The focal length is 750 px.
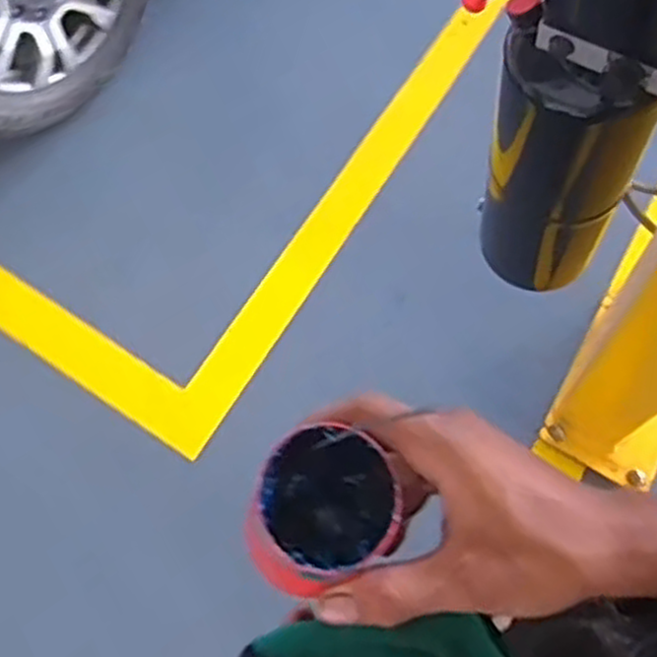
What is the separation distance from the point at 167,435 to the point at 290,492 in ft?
4.263

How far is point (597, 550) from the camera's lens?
36.8cm

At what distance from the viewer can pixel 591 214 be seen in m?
0.953

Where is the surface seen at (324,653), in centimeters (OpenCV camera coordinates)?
(0.1, 14.9, 40.3)

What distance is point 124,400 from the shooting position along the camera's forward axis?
1.663 m

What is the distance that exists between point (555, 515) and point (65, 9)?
1.725 m

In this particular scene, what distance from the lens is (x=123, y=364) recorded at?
5.547 ft

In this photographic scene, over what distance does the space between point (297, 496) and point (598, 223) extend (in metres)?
0.724

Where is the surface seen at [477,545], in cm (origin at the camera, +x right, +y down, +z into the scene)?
(6.8, 9.3, 36.1)

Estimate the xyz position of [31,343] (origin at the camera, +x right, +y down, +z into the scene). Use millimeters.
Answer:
(-633, 11, 1722)

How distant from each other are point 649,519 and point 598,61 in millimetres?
408

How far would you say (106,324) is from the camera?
214.6cm

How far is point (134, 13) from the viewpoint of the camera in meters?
1.821

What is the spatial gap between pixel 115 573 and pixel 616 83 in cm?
178.7

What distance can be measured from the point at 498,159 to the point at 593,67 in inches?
10.85

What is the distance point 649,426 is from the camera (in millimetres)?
1464

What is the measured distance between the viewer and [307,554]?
14.77 inches

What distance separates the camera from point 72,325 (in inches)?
67.90
